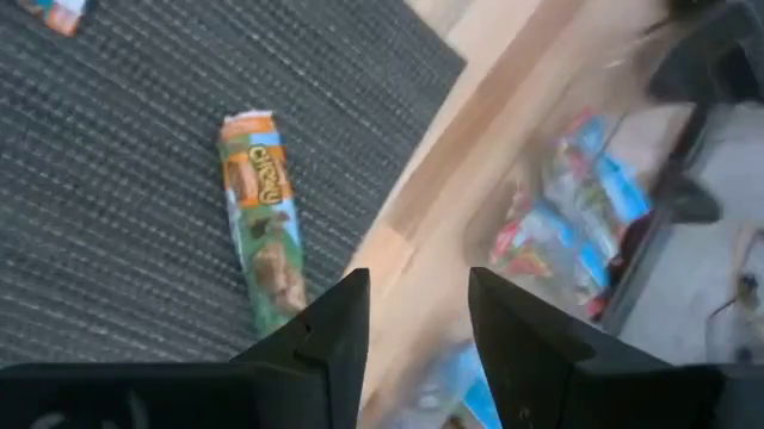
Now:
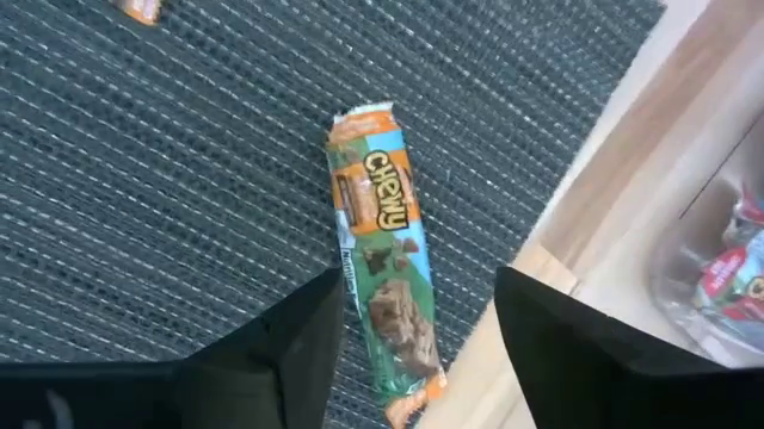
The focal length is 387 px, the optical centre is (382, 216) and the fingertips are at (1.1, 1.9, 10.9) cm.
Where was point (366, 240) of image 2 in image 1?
[249, 211]
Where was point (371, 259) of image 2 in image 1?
[254, 226]
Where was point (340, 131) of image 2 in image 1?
[230, 129]
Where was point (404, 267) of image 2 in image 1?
[279, 232]
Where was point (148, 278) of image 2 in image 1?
[56, 243]
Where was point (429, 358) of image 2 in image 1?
[298, 302]
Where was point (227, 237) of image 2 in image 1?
[131, 210]
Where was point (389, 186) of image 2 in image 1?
[268, 171]
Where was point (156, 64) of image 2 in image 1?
[72, 67]
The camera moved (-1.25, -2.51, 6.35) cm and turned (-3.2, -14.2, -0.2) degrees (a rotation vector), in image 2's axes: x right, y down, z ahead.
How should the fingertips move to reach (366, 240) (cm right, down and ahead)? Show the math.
In image 1: (249, 211)
Lens distortion: small
With the camera's turn undone = (249, 211) rotated by (3.2, 14.2, 0.2) degrees = (350, 190)
Shift in y = 190 − 240 = -50 px
Pixels from centre = 190 − 216 = -26 px
Depth = (focal length × move down − pixels from centre × move ahead) ÷ shift = (387 × (-2.51) − (-26) × 6.35) ÷ (-50) = (-971.37 − (-165.1)) ÷ (-50) = -806.27 ÷ (-50) = 16.1 cm
Right of the camera = (x − centre x) × depth ÷ focal length = (366 − 382) × 16.1 ÷ 387 = -0.7 cm
Down from the camera = (y − centre y) × depth ÷ focal length = (240 − 216) × 16.1 ÷ 387 = 1.0 cm
Offset = (right, down, depth) − fingertips = (-0.7, 1.0, 16.1) − (1.1, 1.9, 10.9) = (-1.8, -0.9, 5.2) cm
Between the fingers? no
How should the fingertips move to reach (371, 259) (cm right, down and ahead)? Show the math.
In image 1: (254, 226)
Lens distortion: small
With the camera's turn undone = (254, 226) rotated by (3.2, 14.2, 0.2) degrees = (354, 204)
Shift in y = 204 − 259 = -55 px
Pixels from centre = 204 − 216 = -12 px
Depth = (focal length × move down − pixels from centre × move ahead) ÷ shift = (387 × (-2.51) − (-12) × 6.35) ÷ (-55) = (-971.37 − (-76.2)) ÷ (-55) = -895.17 ÷ (-55) = 16.3 cm
Right of the camera = (x − centre x) × depth ÷ focal length = (371 − 382) × 16.3 ÷ 387 = -0.5 cm
Down from the camera = (y − centre y) × depth ÷ focal length = (259 − 216) × 16.3 ÷ 387 = 1.8 cm
Offset = (right, down, depth) − fingertips = (-0.5, 1.8, 16.3) − (1.1, 1.9, 10.9) = (-1.6, -0.1, 5.4) cm
Between the fingers? no
